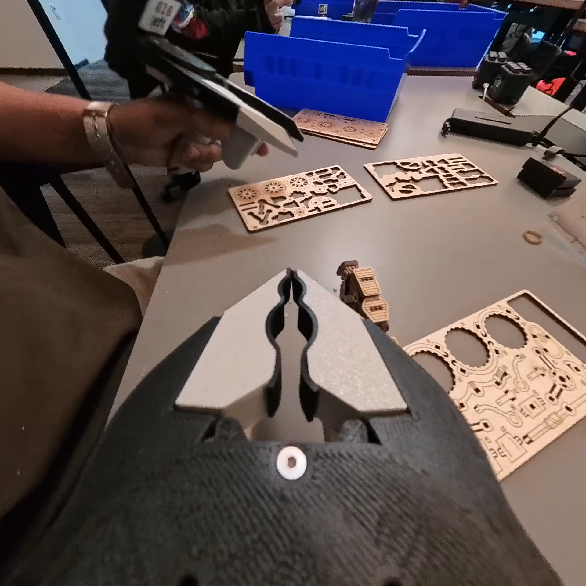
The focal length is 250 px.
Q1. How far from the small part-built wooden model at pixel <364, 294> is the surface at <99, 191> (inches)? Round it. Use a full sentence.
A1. A string stretched from the surface at <99, 191> to the small part-built wooden model at pixel <364, 294> would measure 78in.

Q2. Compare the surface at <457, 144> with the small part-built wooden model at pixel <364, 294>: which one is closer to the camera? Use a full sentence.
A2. Comparing the surface at <457, 144> and the small part-built wooden model at pixel <364, 294>, the smaller distance from the camera belongs to the small part-built wooden model at pixel <364, 294>.

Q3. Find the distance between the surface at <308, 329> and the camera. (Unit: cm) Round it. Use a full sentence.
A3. The surface at <308, 329> is at a depth of 10cm.

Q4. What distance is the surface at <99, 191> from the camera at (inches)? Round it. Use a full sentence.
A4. The camera is separated from the surface at <99, 191> by 61in.

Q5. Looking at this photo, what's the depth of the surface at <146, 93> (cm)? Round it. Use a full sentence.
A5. From where the picture was taken, the surface at <146, 93> is about 87cm away.

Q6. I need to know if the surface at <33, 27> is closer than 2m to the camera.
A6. No

